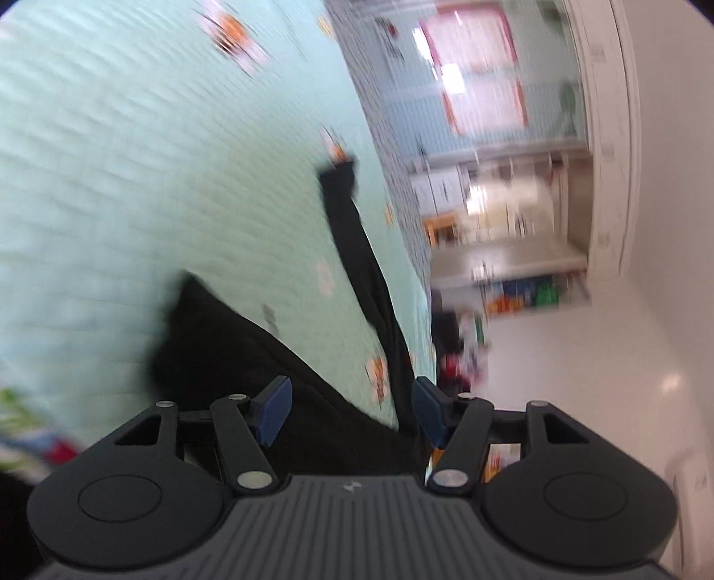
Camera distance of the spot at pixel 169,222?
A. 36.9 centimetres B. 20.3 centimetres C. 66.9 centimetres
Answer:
B. 20.3 centimetres
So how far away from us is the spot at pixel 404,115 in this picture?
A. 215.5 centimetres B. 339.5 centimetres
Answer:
A. 215.5 centimetres
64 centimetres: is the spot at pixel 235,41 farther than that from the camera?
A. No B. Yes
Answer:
A. No
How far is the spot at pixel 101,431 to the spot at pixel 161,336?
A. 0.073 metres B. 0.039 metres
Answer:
A. 0.073 metres
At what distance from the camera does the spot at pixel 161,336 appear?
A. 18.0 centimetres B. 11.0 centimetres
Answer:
A. 18.0 centimetres
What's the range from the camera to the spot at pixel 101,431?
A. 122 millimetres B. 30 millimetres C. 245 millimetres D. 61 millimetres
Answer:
A. 122 millimetres
